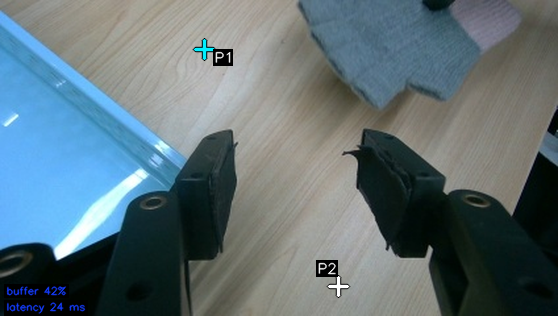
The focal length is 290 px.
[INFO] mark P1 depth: 9 inches
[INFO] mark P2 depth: 8 inches
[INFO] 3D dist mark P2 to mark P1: 8 inches
